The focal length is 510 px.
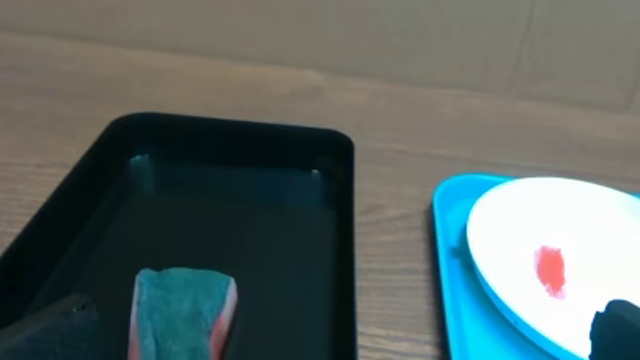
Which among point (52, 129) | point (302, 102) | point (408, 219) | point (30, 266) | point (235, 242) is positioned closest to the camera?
point (30, 266)

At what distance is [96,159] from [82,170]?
0.064ft

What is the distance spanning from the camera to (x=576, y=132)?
53.6cm

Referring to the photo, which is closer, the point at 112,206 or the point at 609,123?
the point at 112,206

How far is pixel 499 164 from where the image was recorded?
472 mm

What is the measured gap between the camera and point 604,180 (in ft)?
1.512

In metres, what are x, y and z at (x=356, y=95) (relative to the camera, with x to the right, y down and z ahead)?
(0.042, -0.097, 0.575)

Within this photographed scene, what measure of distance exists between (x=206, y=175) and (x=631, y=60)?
19.90 inches

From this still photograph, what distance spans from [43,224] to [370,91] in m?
0.374

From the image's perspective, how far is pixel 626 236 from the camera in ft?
1.235

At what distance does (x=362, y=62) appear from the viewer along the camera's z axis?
623mm

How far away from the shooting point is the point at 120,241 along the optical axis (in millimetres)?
353

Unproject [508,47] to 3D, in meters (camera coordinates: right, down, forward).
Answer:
(0.226, -0.158, 0.587)

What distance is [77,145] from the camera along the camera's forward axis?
447 mm

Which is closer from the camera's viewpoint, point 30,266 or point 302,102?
point 30,266

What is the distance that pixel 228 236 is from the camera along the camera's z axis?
14.28 inches

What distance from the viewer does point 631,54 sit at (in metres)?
0.570

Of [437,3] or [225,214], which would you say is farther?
[437,3]

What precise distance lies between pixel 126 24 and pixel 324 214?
1.359ft

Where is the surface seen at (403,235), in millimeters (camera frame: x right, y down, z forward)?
(62, 40, 379)

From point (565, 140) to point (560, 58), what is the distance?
4.95 inches

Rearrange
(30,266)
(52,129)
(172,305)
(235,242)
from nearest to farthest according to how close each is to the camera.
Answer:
(172,305) → (30,266) → (235,242) → (52,129)

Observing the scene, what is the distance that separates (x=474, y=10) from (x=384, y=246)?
34.2 centimetres
